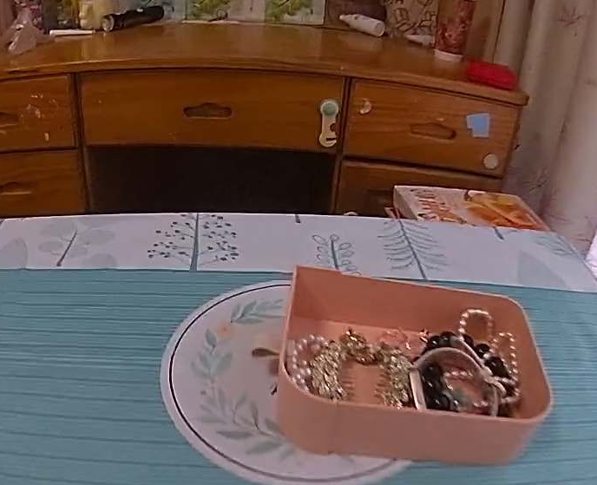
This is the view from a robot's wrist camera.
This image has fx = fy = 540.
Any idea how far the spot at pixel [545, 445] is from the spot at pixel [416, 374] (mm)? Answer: 111 mm
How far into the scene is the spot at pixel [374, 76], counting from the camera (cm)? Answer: 91.7 cm
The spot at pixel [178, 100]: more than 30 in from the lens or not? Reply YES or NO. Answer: YES
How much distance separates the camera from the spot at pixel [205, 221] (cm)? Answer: 53.1 cm
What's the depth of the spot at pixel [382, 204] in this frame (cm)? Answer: 104.7 cm
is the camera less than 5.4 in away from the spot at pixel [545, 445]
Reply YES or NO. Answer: NO
